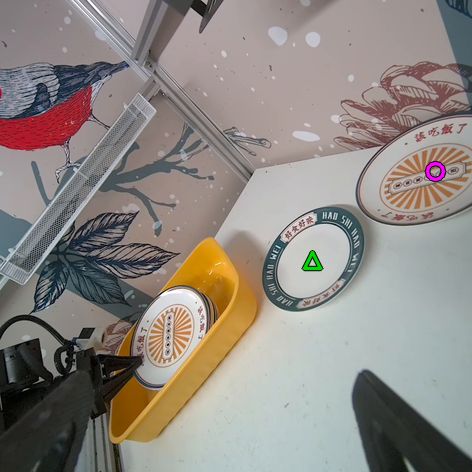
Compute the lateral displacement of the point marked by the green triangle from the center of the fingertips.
right: 15.0 centimeters
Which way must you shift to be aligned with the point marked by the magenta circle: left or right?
right
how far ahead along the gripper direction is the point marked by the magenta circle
28.7 centimeters
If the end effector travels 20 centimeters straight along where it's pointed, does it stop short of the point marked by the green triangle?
yes
